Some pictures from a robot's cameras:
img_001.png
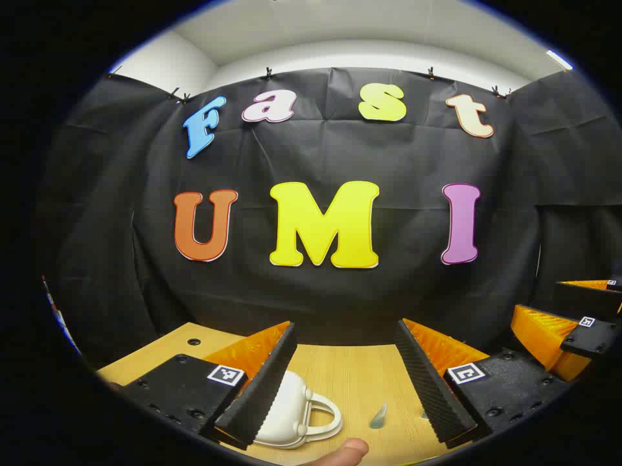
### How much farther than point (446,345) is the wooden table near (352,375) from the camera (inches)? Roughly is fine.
Roughly 14 in

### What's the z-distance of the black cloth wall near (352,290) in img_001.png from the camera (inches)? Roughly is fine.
Roughly 23 in

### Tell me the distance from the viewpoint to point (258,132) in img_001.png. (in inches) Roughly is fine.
Roughly 25 in

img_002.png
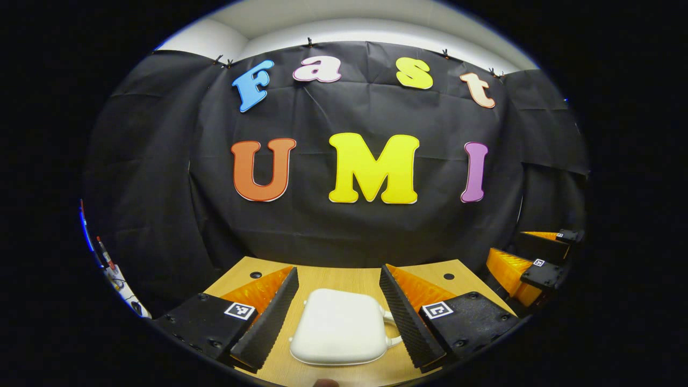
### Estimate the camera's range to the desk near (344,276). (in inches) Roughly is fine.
Roughly 24 in

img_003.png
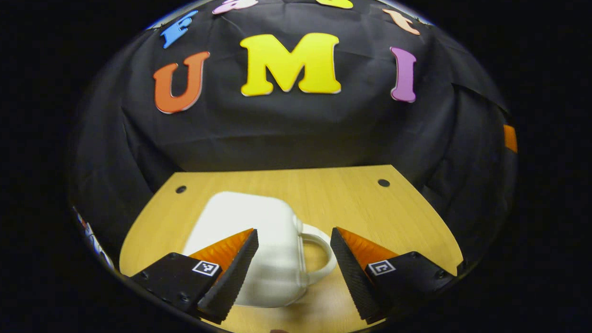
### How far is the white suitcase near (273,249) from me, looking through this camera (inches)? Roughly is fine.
Roughly 7 in

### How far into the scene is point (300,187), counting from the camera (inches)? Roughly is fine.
Roughly 21 in

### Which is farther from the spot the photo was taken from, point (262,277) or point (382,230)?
Point (382,230)

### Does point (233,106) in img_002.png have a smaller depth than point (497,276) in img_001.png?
Nope

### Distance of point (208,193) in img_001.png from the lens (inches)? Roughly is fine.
Roughly 27 in

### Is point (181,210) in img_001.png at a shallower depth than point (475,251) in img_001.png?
Nope

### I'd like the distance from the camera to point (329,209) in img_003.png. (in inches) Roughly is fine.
Roughly 17 in

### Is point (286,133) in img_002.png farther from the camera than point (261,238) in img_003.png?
Yep

